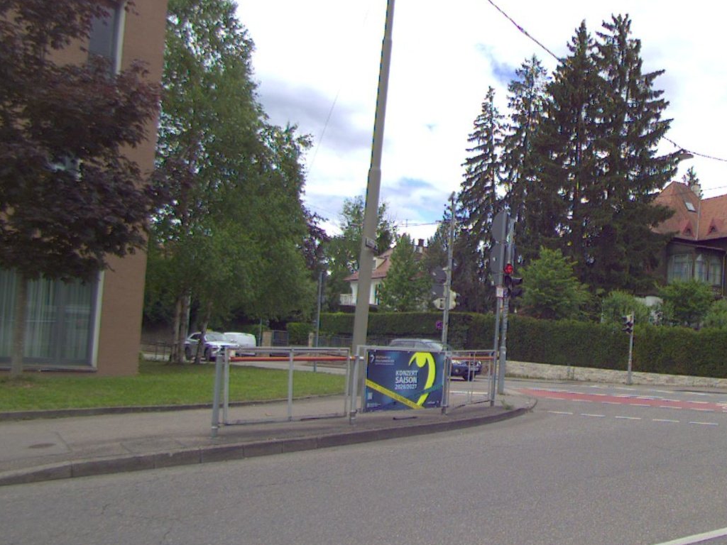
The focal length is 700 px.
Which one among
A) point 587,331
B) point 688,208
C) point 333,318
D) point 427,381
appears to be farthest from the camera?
point 688,208

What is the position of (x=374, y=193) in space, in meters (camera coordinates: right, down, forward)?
(0.27, -1.60, 15.03)

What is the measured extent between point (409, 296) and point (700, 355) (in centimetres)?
3443

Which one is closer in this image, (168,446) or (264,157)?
(168,446)

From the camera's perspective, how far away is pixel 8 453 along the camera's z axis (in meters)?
8.31

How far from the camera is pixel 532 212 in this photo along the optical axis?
50.2m

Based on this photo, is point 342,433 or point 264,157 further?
point 264,157

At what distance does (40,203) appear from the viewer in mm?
12007

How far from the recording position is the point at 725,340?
3066 centimetres

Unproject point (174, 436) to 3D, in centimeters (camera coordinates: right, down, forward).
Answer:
(-228, 195, 895)

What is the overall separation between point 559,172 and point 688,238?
1577cm

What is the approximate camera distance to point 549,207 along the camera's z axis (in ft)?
149

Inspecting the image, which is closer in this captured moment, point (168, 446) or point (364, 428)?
point (168, 446)

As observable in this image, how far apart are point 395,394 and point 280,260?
40.0 feet

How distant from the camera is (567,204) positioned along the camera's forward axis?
4610 centimetres

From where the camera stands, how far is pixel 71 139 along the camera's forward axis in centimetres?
1295

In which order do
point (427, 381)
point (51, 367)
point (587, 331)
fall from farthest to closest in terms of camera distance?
point (587, 331), point (51, 367), point (427, 381)

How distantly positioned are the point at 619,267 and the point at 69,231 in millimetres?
38691

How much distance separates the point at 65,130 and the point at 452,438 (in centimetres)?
801

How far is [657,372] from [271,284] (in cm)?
1923

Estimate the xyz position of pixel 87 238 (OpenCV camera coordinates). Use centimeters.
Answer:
(-441, -51, 1227)

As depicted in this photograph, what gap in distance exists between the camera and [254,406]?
12043 mm

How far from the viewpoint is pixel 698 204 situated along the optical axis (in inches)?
2420
